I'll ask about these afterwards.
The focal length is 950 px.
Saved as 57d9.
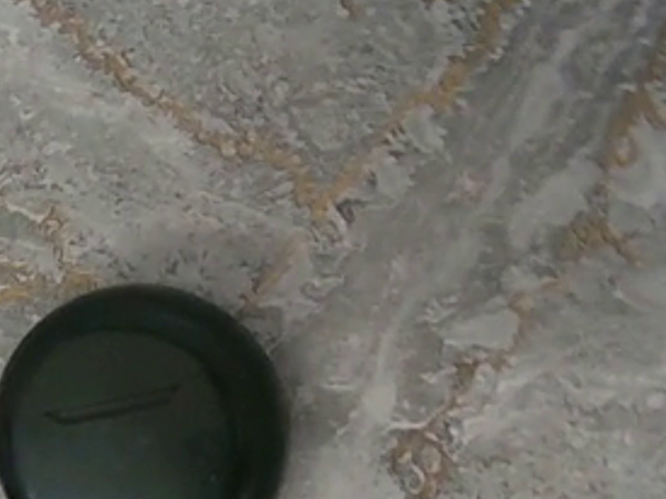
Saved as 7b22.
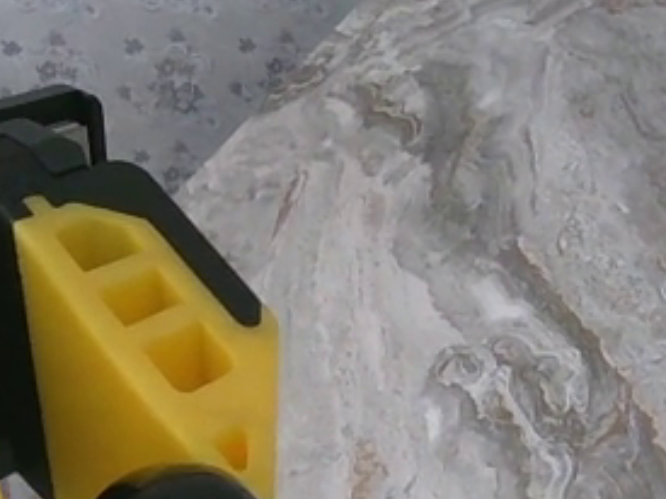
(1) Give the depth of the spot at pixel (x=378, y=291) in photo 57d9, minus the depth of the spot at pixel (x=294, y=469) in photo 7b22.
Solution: -30.8 cm
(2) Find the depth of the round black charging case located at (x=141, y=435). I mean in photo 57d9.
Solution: Approximately 14.4 cm
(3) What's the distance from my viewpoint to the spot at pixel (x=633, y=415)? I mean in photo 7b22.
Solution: Approximately 37.9 cm
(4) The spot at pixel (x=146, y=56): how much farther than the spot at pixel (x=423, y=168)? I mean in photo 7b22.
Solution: Approximately 15.8 cm
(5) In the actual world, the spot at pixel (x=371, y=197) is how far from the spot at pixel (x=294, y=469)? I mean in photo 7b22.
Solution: Approximately 16.8 cm
